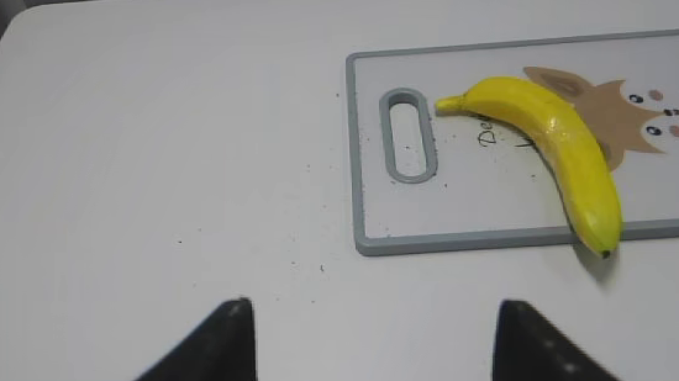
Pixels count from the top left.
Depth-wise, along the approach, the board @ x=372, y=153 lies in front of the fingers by 14.5 in.
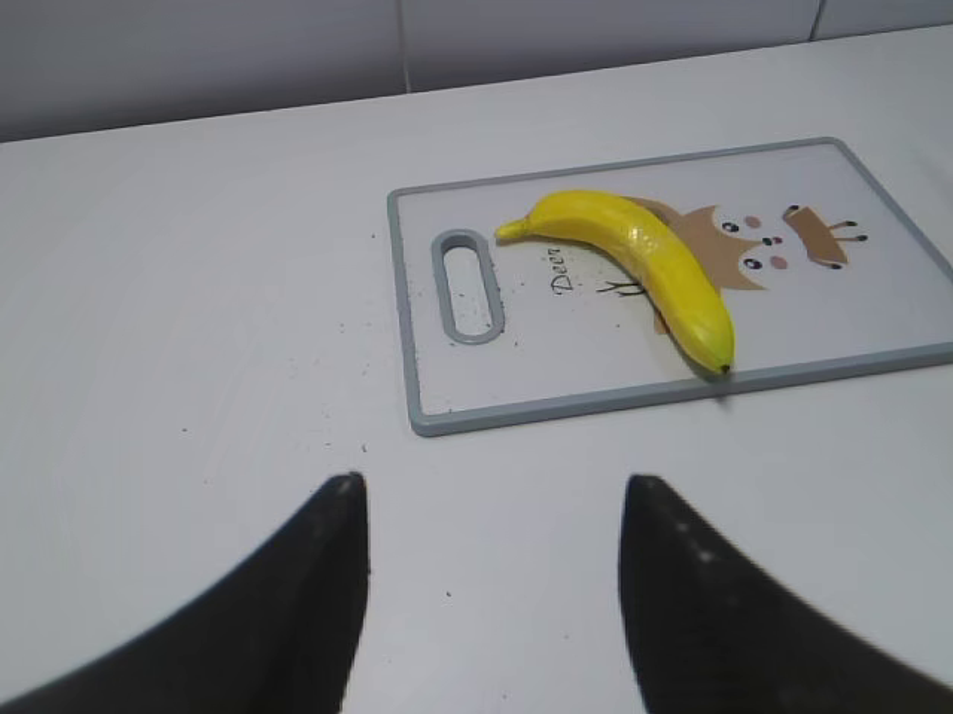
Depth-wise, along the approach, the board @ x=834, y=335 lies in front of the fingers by 13.0 in.
